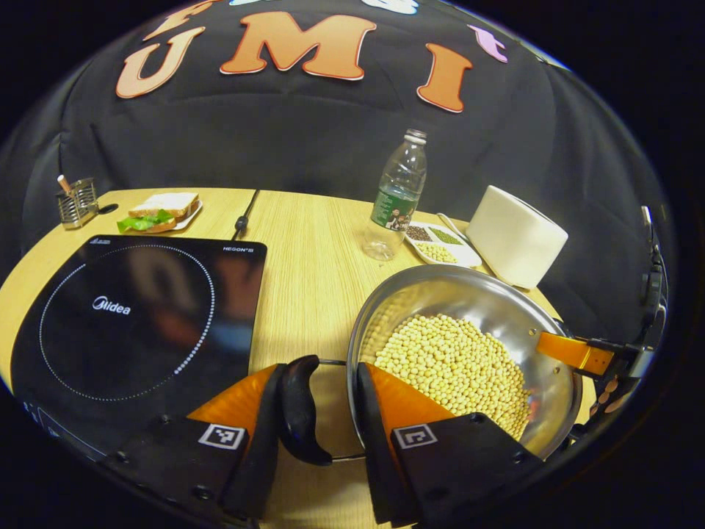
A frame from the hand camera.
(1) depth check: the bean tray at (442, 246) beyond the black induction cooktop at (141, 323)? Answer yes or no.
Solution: yes
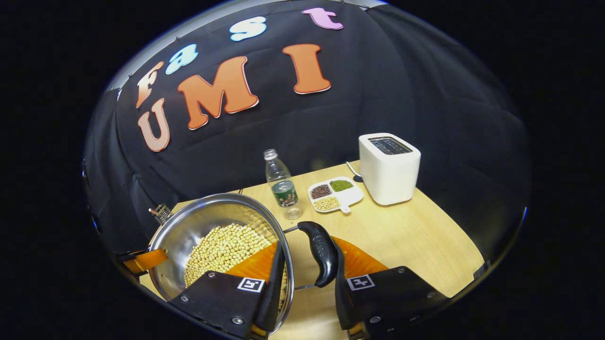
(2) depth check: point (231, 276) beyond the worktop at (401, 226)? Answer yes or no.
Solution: no
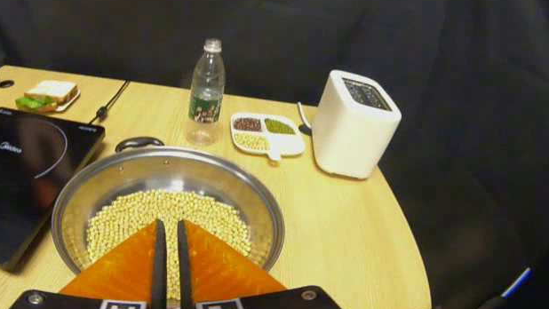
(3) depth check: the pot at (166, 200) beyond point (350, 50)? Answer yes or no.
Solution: no
